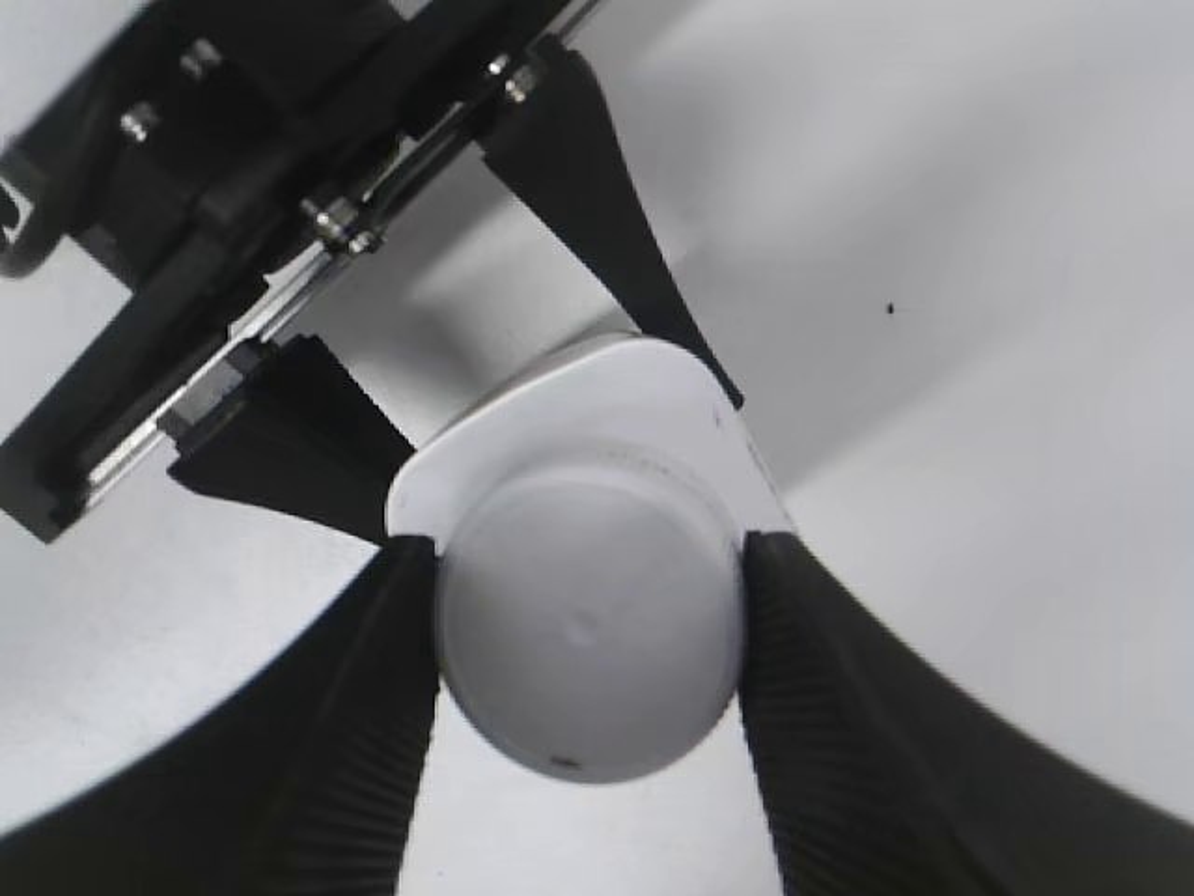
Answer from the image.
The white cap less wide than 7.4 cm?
yes
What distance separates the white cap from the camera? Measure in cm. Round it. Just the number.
11
